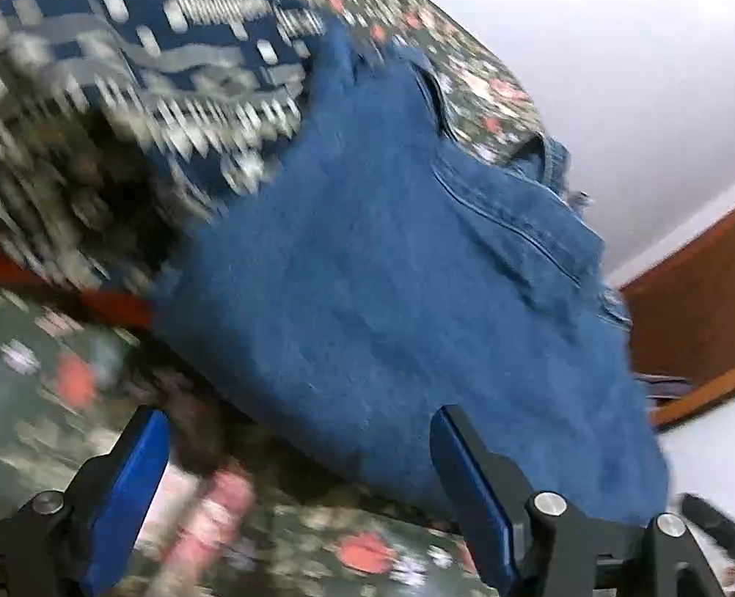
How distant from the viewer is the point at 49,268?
128 millimetres

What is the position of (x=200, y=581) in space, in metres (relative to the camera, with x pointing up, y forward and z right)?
(-0.107, 0.135, -0.058)

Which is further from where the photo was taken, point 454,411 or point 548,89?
point 548,89

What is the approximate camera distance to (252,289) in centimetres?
13.5

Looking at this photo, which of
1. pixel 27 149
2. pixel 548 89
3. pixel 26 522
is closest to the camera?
pixel 26 522

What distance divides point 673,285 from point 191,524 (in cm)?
231.1

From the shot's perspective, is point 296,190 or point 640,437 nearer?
point 296,190

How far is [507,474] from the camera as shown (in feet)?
0.284

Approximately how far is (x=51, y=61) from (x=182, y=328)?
8.8 cm

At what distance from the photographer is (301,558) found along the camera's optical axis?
0.165 metres

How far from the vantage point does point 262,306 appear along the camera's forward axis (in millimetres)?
137

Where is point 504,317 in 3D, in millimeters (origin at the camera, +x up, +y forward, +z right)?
(-11, 253, 80)

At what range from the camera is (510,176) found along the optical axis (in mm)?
278

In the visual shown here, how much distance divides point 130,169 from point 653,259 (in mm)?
2437

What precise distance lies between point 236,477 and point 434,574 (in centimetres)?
9.7

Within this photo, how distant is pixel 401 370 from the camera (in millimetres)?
177

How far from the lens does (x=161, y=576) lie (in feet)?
0.411
